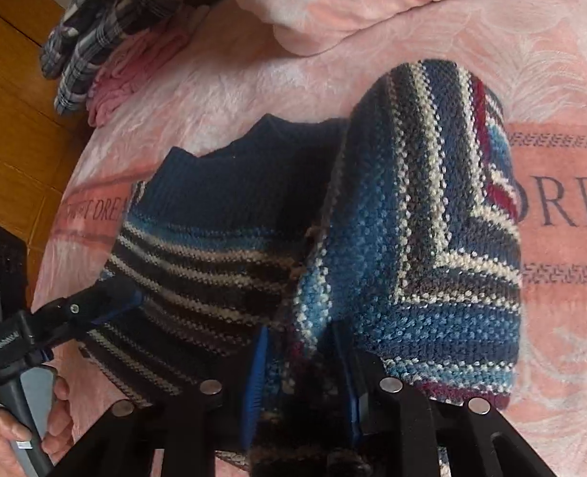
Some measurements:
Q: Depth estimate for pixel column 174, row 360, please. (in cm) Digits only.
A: 20.5
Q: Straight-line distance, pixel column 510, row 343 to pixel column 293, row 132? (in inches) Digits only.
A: 9.8
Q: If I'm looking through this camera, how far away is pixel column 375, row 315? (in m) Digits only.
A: 0.110
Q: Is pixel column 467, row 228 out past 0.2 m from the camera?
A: No.
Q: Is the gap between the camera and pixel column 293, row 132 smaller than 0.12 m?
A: No.
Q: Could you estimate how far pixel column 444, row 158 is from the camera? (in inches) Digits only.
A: 4.6
